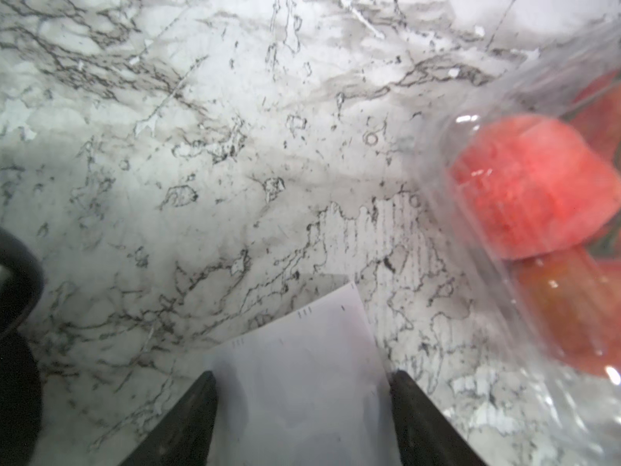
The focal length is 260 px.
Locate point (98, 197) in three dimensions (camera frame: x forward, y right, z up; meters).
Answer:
(0.095, -0.080, 0.013)

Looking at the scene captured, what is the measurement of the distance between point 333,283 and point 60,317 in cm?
9.9

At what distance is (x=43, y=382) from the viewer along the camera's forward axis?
84mm

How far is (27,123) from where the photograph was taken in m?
0.10

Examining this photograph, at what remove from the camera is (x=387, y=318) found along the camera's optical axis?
0.09 meters

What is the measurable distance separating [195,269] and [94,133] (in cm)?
6.5

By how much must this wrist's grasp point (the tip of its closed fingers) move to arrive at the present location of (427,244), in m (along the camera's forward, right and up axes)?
(0.002, 0.047, 0.048)

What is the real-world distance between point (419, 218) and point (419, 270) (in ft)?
0.06

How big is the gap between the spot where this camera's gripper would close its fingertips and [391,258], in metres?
0.06

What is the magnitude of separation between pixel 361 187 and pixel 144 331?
0.301ft

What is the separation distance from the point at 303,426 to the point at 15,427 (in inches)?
3.71

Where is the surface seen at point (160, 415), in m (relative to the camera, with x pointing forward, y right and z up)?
(0.084, -0.050, -0.057)

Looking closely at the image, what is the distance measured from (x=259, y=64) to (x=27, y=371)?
13.3cm

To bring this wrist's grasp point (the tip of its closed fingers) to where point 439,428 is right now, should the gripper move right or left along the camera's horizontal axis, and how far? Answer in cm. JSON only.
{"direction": "right", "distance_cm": 3.9}

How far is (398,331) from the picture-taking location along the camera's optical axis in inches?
3.57

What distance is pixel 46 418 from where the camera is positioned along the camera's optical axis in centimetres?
8.3

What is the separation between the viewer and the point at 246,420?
0.08 metres

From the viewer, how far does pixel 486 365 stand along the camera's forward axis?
9.0cm

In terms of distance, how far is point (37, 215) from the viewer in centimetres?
9.3

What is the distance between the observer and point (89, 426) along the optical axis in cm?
8.3

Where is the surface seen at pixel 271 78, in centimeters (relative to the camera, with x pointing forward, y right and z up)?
(10.2, -1.5, 5.7)
